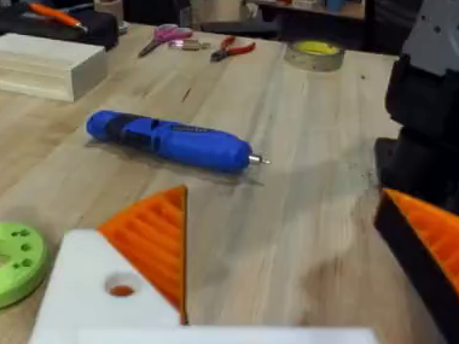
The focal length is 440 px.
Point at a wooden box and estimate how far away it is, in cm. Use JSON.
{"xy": [44, 68], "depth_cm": 65.1}
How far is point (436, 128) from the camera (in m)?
0.400
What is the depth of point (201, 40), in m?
0.919
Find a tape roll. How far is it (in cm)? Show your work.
Position in the image: (315, 56)
Endpoints: (285, 56), (343, 56)
Size in pixels = 343 - 285 = 58 px
Physical size ≈ 10.3 cm
Depth = focal length · physical size / size in pixels = 440 · 10.3 / 58 = 78.1 cm
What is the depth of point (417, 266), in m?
0.181
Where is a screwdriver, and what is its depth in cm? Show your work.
Position in the image: (197, 146)
Endpoints: (87, 121), (270, 162)
Size in pixels = √((270 - 87)² + (162 - 121)²) = 188 px
Physical size ≈ 22.8 cm
Depth = focal length · physical size / size in pixels = 440 · 22.8 / 188 = 53.4 cm
